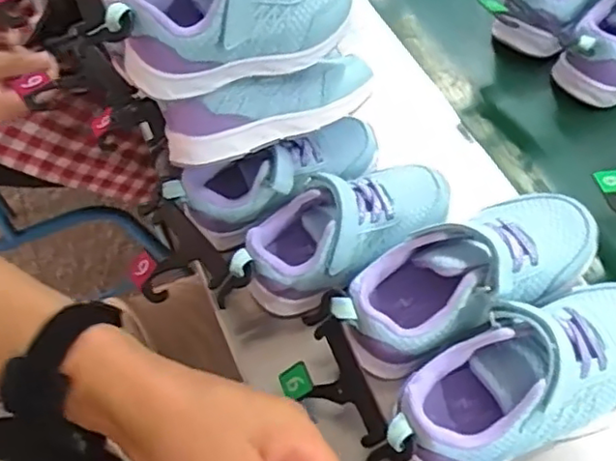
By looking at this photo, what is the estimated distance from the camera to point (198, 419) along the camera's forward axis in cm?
29.4

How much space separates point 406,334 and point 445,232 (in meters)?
0.067

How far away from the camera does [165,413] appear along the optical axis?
0.294 m

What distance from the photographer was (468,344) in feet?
1.202

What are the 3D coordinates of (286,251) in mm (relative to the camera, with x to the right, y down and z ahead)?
(-15, 15, 447)

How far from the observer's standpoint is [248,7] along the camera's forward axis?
37.1cm

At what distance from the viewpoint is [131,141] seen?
0.771 metres

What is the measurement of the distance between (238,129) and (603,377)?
0.864 feet

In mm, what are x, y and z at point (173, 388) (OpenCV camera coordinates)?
(-64, 75, 301)

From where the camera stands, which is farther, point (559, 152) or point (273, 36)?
point (559, 152)

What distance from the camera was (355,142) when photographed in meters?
0.470

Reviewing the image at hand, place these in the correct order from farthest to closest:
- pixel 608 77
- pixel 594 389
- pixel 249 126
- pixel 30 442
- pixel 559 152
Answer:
pixel 559 152 → pixel 608 77 → pixel 249 126 → pixel 594 389 → pixel 30 442

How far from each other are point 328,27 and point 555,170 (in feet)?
0.945

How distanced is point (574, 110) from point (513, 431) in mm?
327

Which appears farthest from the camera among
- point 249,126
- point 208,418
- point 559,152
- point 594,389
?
point 559,152

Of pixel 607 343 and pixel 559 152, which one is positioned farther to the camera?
pixel 559 152

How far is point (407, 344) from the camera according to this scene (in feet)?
1.247

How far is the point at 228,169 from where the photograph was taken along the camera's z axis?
47.0 centimetres

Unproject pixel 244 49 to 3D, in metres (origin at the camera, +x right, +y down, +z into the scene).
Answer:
(-0.039, -0.111, 0.384)

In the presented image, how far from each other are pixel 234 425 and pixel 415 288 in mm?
174

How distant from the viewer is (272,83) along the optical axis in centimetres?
41.1

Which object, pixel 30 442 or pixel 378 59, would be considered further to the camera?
pixel 378 59

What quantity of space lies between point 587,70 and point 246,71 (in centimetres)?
28.2
